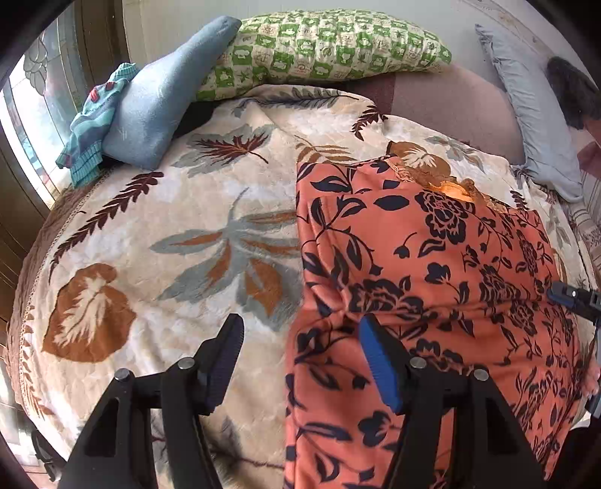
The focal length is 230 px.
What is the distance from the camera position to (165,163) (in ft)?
0.930

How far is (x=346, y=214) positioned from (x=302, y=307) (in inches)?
3.68

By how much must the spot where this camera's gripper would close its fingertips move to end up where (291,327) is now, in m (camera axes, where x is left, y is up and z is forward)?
(0.005, -0.010, 0.018)

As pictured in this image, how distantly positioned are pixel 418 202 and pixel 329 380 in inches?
7.08

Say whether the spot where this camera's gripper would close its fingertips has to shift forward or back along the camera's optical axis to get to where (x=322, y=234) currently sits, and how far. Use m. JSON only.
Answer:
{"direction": "forward", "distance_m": 0.058}

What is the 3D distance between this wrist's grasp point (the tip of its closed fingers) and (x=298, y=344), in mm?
18

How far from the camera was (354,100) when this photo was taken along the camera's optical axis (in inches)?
14.00

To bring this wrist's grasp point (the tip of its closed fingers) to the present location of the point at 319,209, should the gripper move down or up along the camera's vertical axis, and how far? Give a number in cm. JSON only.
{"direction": "up", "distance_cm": 7.9}

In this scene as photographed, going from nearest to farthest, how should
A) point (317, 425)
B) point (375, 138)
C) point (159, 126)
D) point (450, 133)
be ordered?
1. point (317, 425)
2. point (159, 126)
3. point (375, 138)
4. point (450, 133)

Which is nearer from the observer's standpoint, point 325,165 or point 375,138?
point 325,165

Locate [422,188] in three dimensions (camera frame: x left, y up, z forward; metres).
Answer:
(-0.134, 0.077, 0.217)

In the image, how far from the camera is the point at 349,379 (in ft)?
0.417

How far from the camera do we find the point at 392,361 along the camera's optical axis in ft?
0.247

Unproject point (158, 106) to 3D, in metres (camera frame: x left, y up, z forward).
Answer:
(0.217, 0.235, 0.247)

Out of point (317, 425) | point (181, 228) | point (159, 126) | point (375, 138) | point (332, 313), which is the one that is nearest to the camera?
point (317, 425)

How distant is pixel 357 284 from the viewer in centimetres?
16.2

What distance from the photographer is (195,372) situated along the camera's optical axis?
68mm

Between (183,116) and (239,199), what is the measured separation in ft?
0.823

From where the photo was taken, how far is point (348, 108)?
14.25 inches

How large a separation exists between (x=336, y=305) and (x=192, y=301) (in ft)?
0.381

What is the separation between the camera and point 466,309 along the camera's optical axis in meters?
0.167

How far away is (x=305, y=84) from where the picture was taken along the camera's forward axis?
0.371 meters

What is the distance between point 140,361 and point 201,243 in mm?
125

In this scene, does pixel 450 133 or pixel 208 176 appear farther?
pixel 450 133

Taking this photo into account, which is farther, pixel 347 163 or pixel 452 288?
pixel 347 163

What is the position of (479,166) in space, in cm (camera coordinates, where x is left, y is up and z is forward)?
(-39.4, 20.4, 35.9)

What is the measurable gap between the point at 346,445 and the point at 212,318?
135 mm
